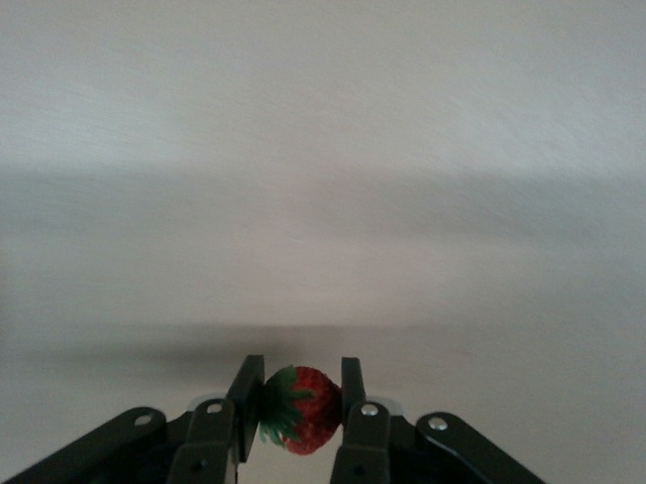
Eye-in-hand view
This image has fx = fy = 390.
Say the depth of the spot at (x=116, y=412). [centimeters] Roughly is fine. 20 cm
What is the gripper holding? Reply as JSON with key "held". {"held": "strawberry"}
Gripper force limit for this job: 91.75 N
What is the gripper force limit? 91.75 N
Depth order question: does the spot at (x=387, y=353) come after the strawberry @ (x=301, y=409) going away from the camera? yep
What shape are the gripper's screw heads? The screw heads are round.
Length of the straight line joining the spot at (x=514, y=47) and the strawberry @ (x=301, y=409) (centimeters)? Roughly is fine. 18 cm
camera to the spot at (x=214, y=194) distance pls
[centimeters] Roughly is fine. 18 cm
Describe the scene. A black two-fingered gripper at the bottom of the view has a red strawberry with green leaves between its fingertips. Behind it is a plain, pale grey surface with soft, blurry bands of shadow. Nothing else is in view.
